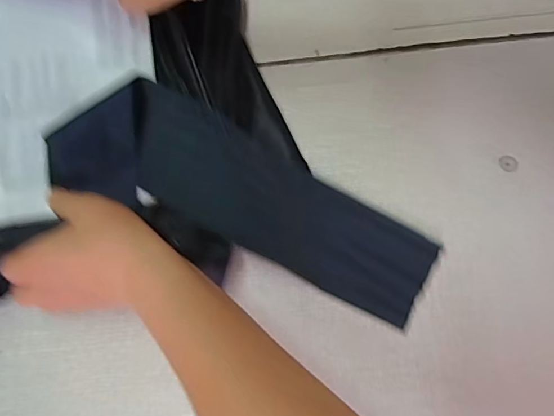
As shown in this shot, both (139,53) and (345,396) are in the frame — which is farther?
(139,53)

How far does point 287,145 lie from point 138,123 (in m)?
0.117

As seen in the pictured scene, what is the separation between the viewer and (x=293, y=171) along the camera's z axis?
1.157 ft

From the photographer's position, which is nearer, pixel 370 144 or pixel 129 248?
pixel 129 248

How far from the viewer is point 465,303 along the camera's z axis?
33.5 cm

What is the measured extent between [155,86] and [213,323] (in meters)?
0.197

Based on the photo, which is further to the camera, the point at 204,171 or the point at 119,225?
the point at 204,171

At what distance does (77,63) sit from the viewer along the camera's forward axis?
0.363 m

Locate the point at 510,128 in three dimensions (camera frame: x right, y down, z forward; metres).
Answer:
(0.190, -0.065, 0.366)

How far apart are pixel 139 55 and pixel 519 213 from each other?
322 mm

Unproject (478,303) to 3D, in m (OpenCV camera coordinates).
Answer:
(0.150, 0.071, 0.335)

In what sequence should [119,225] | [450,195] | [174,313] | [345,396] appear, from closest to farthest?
[174,313] < [119,225] < [345,396] < [450,195]

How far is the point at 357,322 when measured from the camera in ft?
1.096

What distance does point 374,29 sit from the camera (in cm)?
39.3

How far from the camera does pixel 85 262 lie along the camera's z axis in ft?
0.869

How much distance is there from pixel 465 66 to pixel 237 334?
0.294 meters

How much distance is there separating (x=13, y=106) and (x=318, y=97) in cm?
24.4

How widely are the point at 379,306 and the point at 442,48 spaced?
224 millimetres

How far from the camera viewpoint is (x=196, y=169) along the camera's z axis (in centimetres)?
33.2

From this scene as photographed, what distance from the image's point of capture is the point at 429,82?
0.379 metres

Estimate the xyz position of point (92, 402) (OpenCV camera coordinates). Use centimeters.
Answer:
(-13.4, 14.1, 32.7)

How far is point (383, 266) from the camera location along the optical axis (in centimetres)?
34.0

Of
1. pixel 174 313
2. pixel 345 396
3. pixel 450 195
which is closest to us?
pixel 174 313
